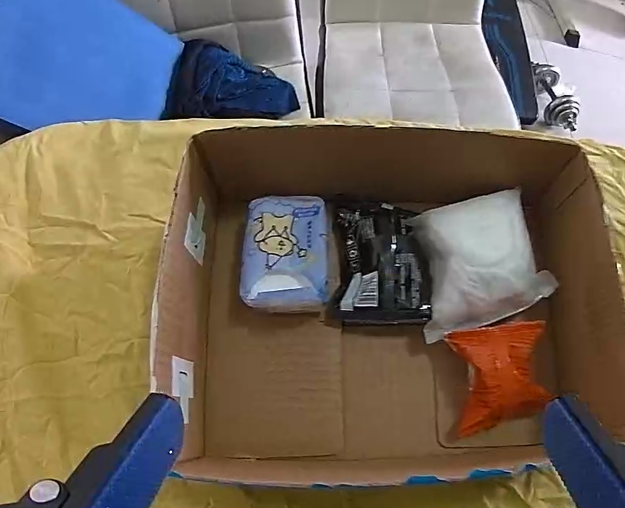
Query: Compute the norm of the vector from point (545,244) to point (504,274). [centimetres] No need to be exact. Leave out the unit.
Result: 10
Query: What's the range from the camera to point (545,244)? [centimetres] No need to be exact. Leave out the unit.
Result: 39
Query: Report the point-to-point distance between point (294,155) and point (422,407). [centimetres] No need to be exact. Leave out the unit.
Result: 24
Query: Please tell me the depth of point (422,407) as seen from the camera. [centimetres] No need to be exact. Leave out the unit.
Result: 36
